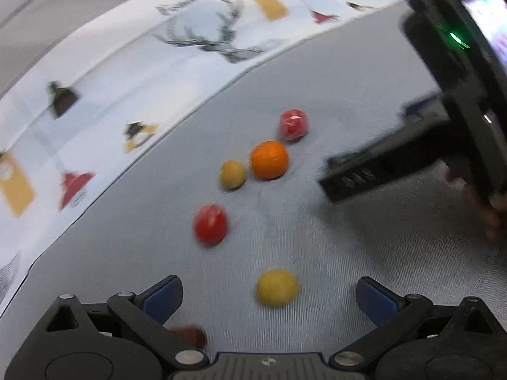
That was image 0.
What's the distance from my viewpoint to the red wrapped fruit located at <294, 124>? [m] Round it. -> About 0.25m.
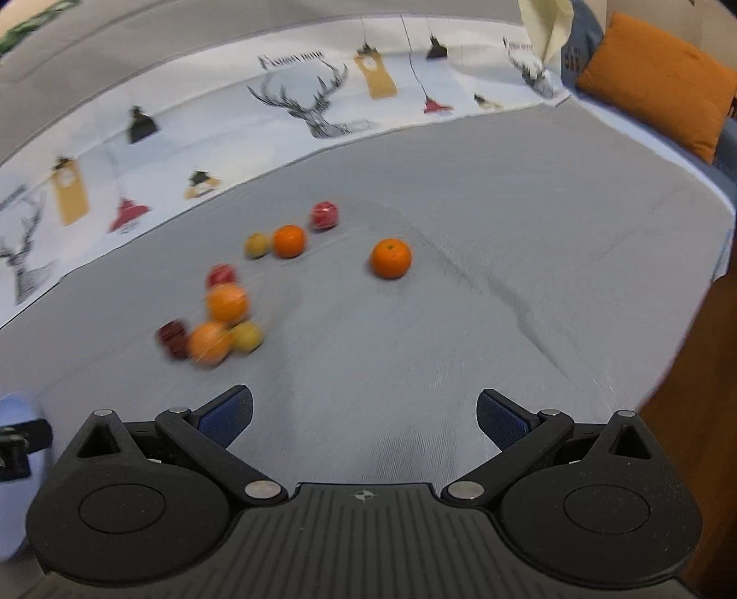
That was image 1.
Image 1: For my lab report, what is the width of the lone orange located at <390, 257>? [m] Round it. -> About 0.04m.
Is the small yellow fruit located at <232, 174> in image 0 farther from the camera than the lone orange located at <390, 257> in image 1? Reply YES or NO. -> NO.
